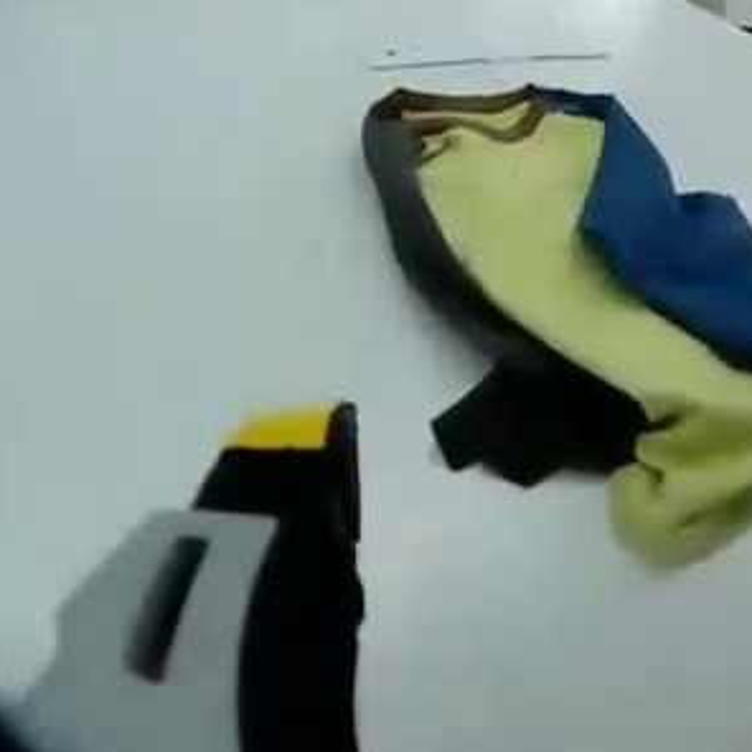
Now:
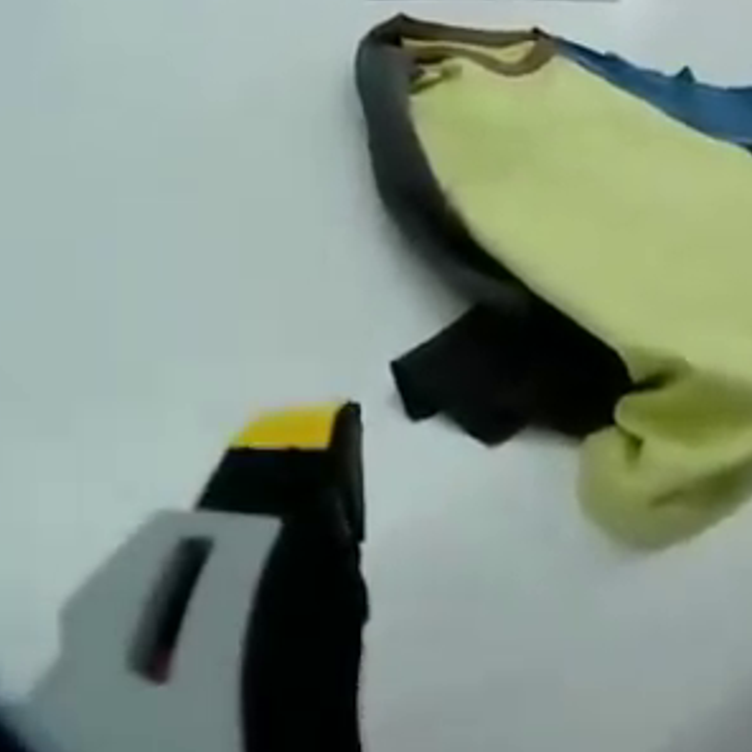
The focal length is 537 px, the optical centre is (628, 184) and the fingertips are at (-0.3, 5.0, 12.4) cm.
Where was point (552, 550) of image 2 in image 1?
[588, 574]
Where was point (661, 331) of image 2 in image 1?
[670, 375]
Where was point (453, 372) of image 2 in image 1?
[486, 425]
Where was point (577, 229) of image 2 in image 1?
[586, 288]
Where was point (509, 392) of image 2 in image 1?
[539, 440]
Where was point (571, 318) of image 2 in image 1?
[587, 370]
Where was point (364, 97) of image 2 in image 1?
[374, 172]
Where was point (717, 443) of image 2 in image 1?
[729, 468]
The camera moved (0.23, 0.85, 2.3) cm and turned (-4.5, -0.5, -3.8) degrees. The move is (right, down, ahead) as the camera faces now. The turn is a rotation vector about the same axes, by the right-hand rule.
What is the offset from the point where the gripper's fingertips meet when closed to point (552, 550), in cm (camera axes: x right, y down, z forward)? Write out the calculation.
In image 1: (588, 574)
Lens distortion: too large to triangulate
Depth ≈ 15.0 cm
Right of the camera ≈ -2.6 cm
Down from the camera ≈ 12.4 cm
Offset = (right, down, depth) - fingertips = (-2.6, 12.4, 15.0) - (-0.3, 5.0, 12.4) = (-2.3, 7.4, 2.6) cm
Is that point where the fingertips would close? no
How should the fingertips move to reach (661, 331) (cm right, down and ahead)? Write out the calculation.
In image 1: (670, 375)
Lens distortion: small
Without the rotation = (670, 375) rotated by (4.5, 0.5, 3.8) degrees = (663, 331)
Disparity in x = 663 - 661 = 2 px, too small to triangulate
Depth ≈ 18.9 cm
Right of the camera = (x - centre x) · depth / focal length = (661 - 628) · 18.9 / 537 = 1.2 cm
Down from the camera = (y - centre y) · depth / focal length = (331 - 184) · 18.9 / 537 = 5.2 cm
Offset = (right, down, depth) - fingertips = (1.2, 5.2, 18.9) - (-0.3, 5.0, 12.4) = (1.5, 0.2, 6.5) cm
Is that point where the fingertips would close? no
